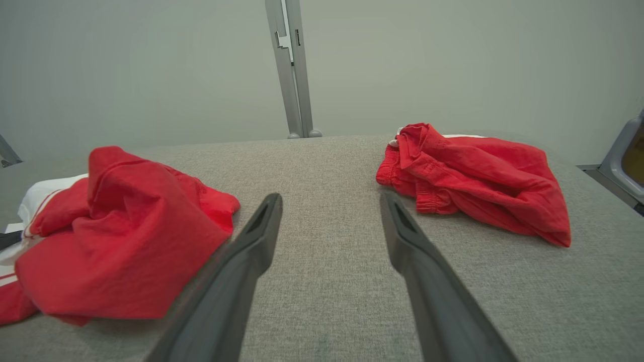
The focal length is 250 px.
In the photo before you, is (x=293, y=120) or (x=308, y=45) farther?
(x=293, y=120)

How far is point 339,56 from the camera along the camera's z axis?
1.895ft

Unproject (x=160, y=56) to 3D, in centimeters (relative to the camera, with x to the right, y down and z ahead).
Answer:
(-37.5, -28.9, 56.5)

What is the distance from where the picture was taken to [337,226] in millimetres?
225

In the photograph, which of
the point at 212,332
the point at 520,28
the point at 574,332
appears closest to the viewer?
the point at 212,332

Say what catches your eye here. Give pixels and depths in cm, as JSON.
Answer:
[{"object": "grey metal post", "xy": [291, 70], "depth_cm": 59.7}, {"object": "garment", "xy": [125, 236], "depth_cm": 15.8}]

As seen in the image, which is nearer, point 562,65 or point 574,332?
point 574,332

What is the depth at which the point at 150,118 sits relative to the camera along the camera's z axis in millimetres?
652

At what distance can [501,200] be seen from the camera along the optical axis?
190mm

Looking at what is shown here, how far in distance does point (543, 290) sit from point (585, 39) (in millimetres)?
694

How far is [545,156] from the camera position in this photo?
0.224 metres

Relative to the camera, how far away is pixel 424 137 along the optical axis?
21.9 centimetres

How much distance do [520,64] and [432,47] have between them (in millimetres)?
223

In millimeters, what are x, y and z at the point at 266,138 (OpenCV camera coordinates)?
(-153, -116, 691)

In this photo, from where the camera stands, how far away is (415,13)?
0.521 metres

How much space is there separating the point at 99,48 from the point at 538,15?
990 millimetres

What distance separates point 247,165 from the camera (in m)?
0.326

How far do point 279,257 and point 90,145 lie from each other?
828mm
